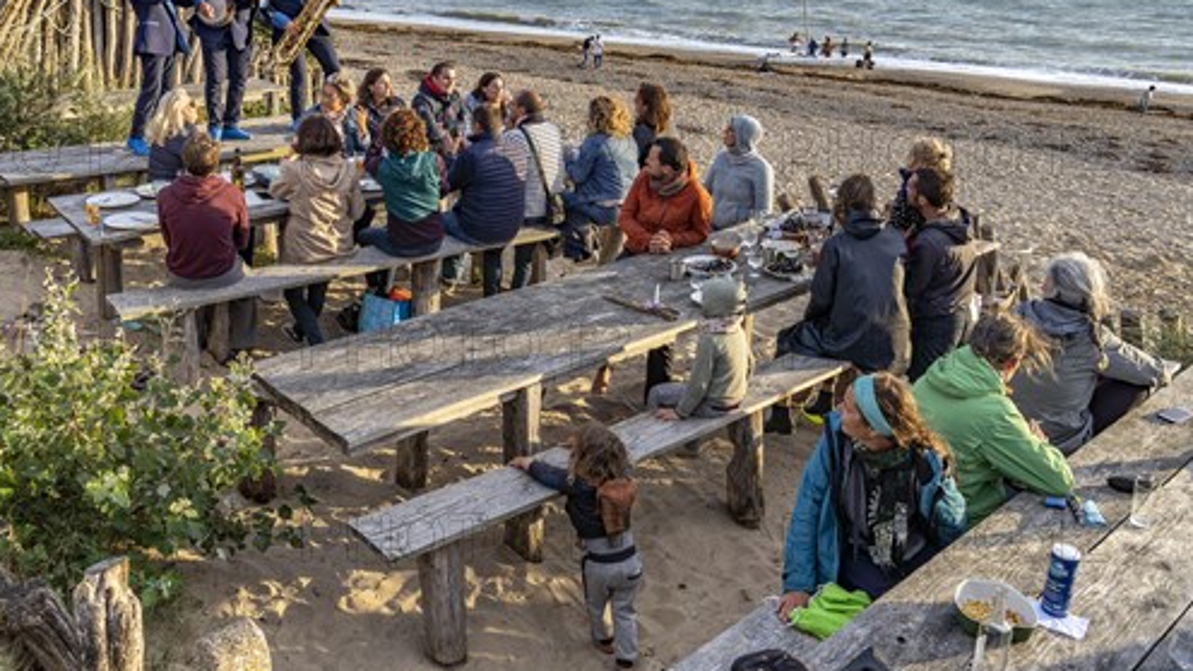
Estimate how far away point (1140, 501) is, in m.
3.656
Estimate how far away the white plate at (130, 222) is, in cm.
673.0
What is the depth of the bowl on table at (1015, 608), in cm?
302.9
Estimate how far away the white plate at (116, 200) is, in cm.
706.2
